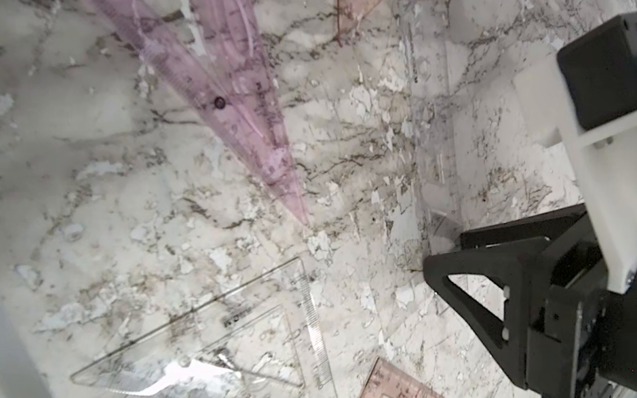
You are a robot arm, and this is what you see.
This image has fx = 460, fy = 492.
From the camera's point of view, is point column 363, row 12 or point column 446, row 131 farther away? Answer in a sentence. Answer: Ranking point column 446, row 131 and point column 363, row 12 by depth, the farther comes out as point column 446, row 131.
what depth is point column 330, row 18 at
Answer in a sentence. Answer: The photo places point column 330, row 18 at a depth of 20.3cm.
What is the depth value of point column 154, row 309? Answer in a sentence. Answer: The distance from the camera to point column 154, row 309 comes out to 16.5cm.
